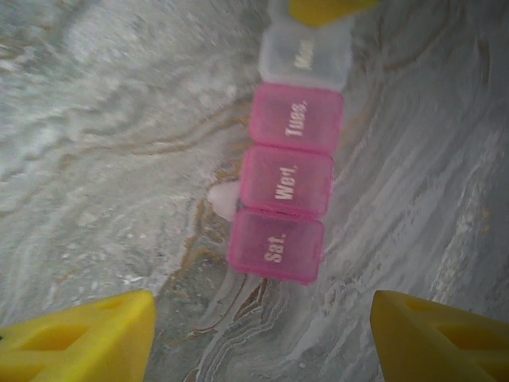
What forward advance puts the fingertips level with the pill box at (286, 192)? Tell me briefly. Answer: Roughly 5 centimeters.
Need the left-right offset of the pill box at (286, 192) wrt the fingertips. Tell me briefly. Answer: Should be 1 centimeter right.
